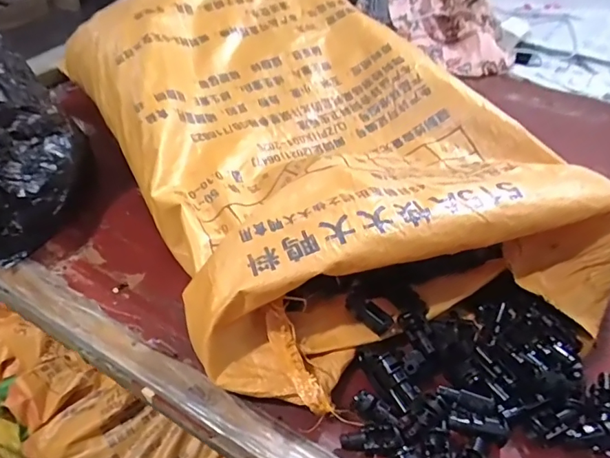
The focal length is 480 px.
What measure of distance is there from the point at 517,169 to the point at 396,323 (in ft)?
0.759

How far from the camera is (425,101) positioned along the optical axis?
69.7cm

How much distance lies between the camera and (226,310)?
17.04 inches

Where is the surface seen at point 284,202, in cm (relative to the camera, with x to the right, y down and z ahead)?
(-2.2, -2.6, 50.2)

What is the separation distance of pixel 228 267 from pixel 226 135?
0.889 ft

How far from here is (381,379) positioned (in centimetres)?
47.9

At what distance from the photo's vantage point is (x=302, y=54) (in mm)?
767

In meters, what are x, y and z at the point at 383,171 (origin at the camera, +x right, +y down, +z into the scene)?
(0.087, -0.062, 0.565)

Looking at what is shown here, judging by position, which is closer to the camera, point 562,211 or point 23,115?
point 562,211

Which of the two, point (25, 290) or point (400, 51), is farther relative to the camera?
point (400, 51)

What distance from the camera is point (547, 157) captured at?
63.2 cm

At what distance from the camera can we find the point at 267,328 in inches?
19.13

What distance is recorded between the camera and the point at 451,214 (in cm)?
47.0

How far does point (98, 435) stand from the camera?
84.1 cm

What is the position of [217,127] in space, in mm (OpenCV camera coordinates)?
(-124, -138, 680)

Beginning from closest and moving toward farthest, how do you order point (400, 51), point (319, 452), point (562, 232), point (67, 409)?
1. point (319, 452)
2. point (562, 232)
3. point (400, 51)
4. point (67, 409)

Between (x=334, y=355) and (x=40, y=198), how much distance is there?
0.400m

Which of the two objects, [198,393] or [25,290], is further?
[25,290]

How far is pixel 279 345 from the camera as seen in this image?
0.479 m

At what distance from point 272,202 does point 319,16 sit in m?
0.432

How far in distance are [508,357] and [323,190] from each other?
253 millimetres

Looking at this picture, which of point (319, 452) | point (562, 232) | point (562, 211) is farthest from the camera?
point (562, 232)

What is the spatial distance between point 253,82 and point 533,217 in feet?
1.444
